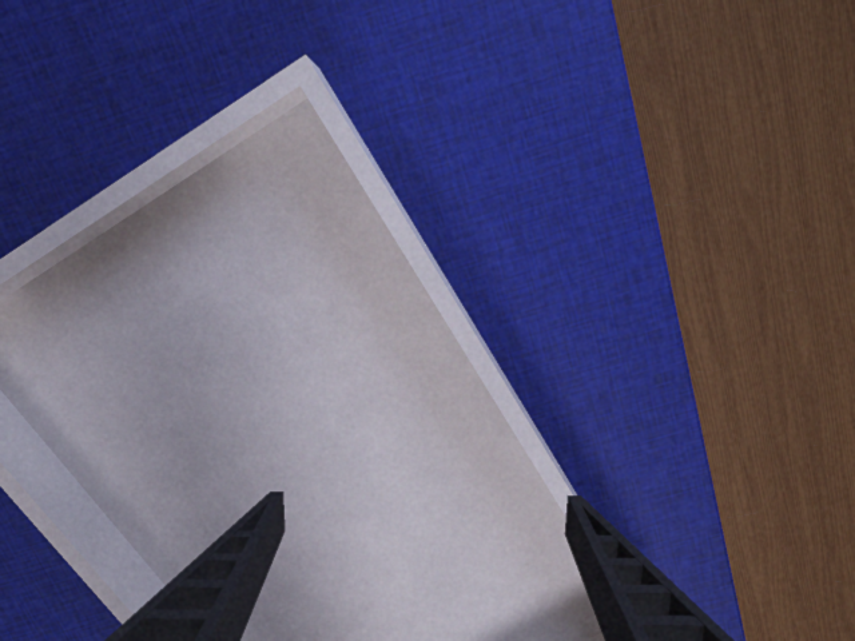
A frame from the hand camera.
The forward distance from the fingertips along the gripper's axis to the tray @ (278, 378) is 12.9 cm.
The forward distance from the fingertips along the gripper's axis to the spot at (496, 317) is 13.2 cm.
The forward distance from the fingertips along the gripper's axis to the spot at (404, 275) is 12.8 cm.
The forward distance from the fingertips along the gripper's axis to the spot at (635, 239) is 13.2 cm.
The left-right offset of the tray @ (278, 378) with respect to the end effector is 6.9 cm left.
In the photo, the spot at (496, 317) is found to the right of the gripper.
